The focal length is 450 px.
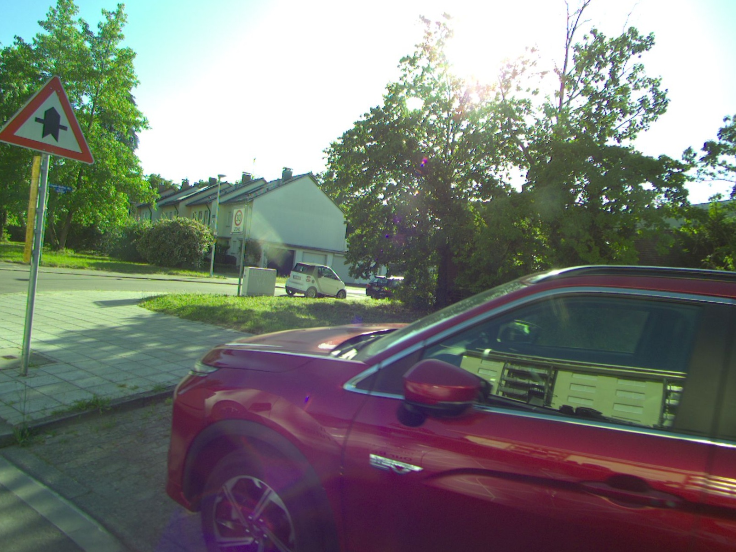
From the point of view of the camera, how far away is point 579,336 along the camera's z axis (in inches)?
62.6

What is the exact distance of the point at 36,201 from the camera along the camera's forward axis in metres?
25.9

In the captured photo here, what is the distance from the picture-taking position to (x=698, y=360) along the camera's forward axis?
149 cm

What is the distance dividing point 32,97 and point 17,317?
194 inches

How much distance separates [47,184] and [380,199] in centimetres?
2141

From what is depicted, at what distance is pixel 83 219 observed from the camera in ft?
92.1

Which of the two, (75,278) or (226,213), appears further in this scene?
(226,213)

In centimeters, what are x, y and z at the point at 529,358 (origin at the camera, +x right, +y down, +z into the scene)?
(106, 52, 296)

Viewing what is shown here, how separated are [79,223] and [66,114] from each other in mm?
31983

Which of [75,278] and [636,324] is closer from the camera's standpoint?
[636,324]

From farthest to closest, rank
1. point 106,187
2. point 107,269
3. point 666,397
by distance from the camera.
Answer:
point 106,187, point 107,269, point 666,397

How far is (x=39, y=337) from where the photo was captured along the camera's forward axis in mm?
6202

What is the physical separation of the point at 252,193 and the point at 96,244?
14990 mm

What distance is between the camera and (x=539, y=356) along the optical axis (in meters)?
2.93

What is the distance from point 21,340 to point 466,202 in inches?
470

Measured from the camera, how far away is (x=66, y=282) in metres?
15.0

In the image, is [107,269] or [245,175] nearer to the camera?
[107,269]

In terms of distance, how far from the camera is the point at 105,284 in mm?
15829

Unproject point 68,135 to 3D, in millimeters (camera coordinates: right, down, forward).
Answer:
(-2972, -1342, 4509)

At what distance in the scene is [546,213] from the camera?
9.40 m

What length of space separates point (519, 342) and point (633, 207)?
9.71 meters

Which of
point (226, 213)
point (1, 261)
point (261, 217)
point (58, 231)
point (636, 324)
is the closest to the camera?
point (636, 324)

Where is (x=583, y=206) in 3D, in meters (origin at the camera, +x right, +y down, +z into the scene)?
(5.36, -1.65, 11.37)
